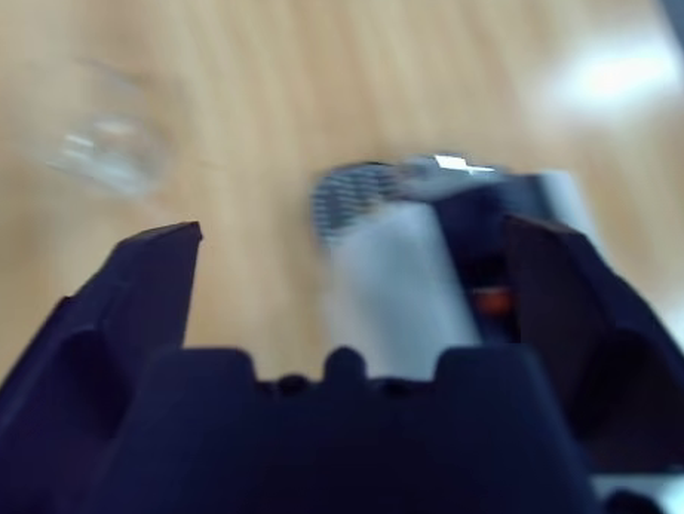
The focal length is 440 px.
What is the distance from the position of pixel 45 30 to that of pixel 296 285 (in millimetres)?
290

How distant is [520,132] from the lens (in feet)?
1.29

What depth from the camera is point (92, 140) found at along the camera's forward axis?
1.131ft

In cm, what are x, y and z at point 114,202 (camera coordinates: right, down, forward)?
(-17.6, -4.2, 34.2)

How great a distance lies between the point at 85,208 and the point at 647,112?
50.4 centimetres

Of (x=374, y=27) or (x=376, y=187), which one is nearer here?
(x=376, y=187)

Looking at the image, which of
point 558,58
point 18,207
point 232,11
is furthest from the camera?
point 558,58

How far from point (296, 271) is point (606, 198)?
286 mm

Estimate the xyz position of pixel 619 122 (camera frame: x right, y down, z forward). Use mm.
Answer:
(260, -126, 408)

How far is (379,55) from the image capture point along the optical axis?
0.38m

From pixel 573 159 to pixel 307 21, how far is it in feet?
0.88

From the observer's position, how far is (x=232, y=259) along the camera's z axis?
1.141 ft

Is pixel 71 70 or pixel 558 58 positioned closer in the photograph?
pixel 71 70

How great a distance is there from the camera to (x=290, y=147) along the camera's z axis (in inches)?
14.34

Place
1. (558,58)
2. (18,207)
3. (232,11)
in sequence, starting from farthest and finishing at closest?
(558,58), (232,11), (18,207)

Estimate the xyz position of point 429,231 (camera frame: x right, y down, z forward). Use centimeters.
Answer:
(3.0, -0.9, 14.9)

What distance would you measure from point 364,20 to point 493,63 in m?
0.12

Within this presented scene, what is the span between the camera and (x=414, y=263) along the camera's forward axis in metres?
0.15

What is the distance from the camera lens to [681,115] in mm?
418

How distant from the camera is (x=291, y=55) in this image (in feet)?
1.23

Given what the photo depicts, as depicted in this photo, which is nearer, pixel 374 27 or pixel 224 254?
pixel 224 254

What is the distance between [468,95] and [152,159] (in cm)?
27.5

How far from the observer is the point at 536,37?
40.7 centimetres
